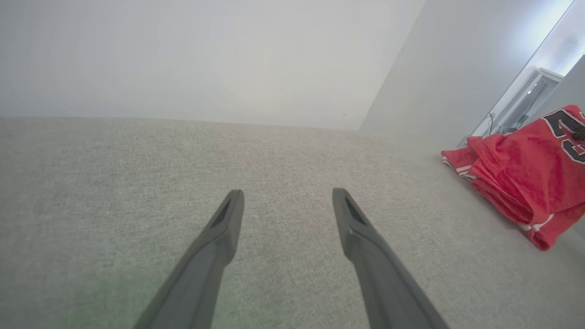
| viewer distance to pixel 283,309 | 12.9 centimetres |
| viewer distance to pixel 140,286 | 11.9 centimetres |
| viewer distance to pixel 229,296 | 12.7 centimetres |
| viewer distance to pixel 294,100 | 55.1 centimetres |
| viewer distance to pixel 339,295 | 14.5 centimetres |
